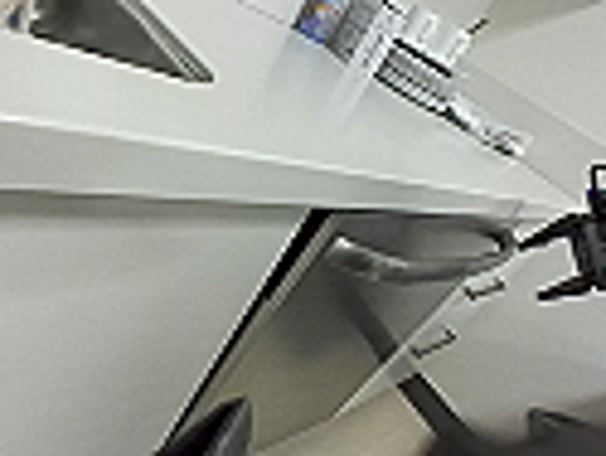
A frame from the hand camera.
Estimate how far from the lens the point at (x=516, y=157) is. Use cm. 130.8 cm
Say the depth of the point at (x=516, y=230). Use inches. 36.9 in
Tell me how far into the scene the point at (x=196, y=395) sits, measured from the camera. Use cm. 60.6 cm
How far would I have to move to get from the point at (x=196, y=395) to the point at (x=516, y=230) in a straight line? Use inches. 28.5 in
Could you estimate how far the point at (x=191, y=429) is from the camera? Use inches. 4.4 in
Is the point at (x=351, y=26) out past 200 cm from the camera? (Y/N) N
